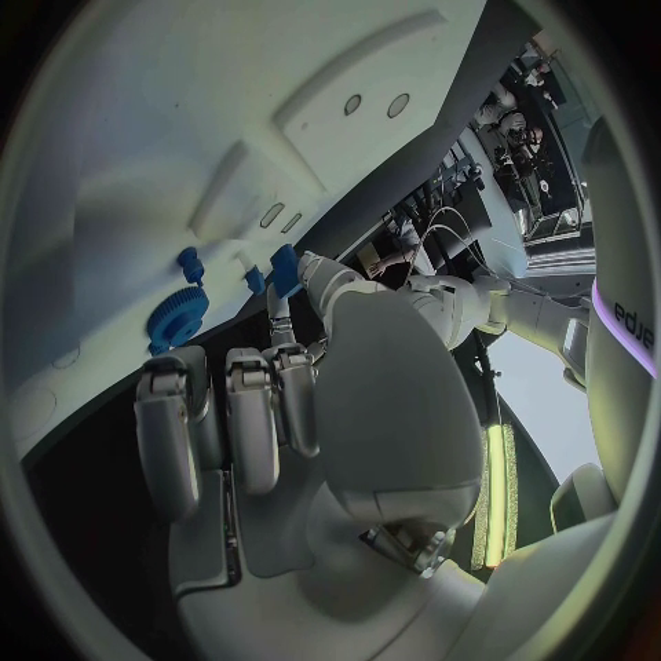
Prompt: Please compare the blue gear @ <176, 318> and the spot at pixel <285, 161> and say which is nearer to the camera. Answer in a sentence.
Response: Weighing the blue gear @ <176, 318> against the spot at pixel <285, 161> for camera distance, the nearer is the spot at pixel <285, 161>.

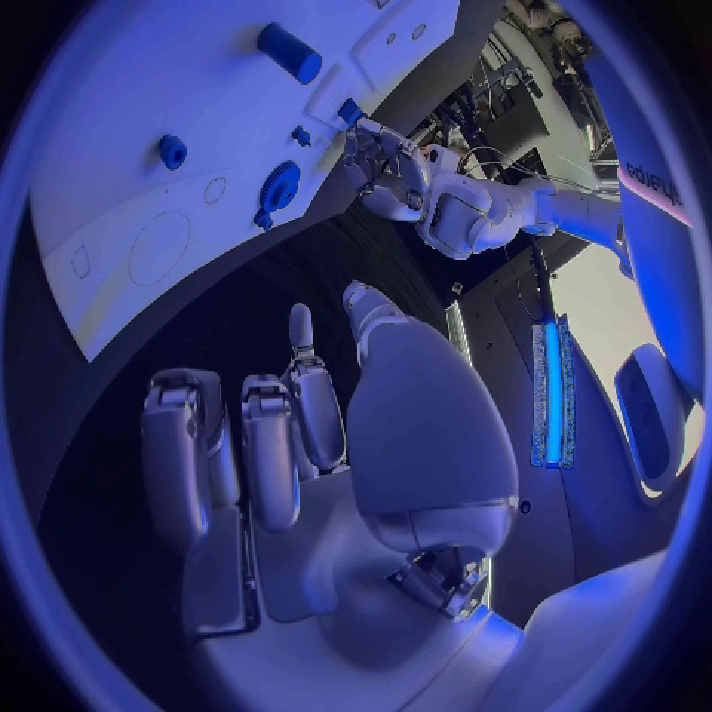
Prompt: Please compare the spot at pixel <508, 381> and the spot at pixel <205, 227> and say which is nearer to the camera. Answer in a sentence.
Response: Weighing the spot at pixel <508, 381> against the spot at pixel <205, 227> for camera distance, the nearer is the spot at pixel <205, 227>.

